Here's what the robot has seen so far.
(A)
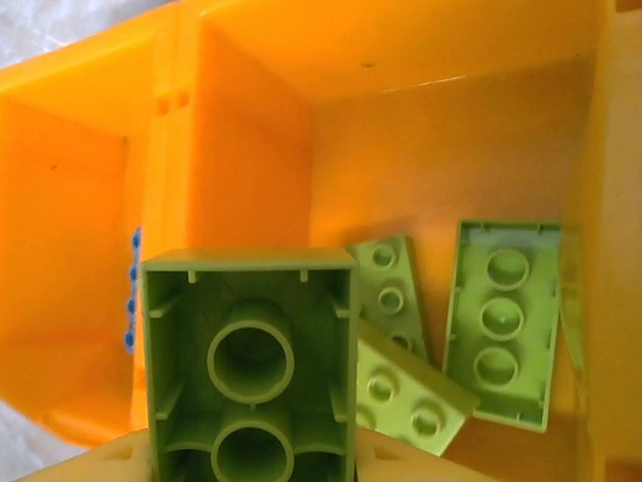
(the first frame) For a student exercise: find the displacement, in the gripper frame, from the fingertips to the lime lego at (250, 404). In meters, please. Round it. Left by 0.00 m, up by 0.02 m, back by 0.01 m.
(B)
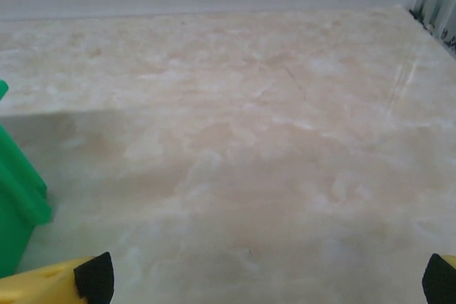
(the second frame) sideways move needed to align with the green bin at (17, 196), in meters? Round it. Left by 0.13 m.
